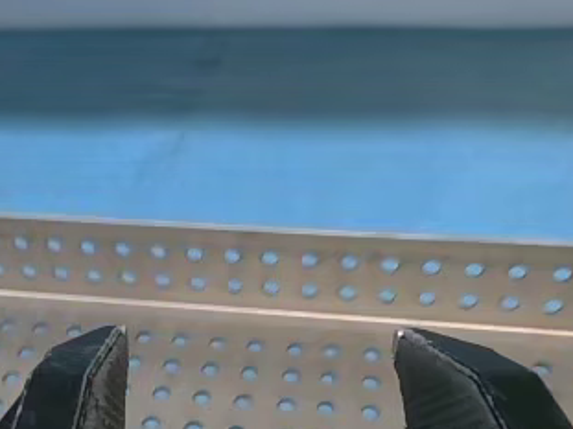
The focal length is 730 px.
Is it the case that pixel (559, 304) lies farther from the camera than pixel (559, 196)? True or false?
false
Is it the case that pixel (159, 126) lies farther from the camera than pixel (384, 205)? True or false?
true
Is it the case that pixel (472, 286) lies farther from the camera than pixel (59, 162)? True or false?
false
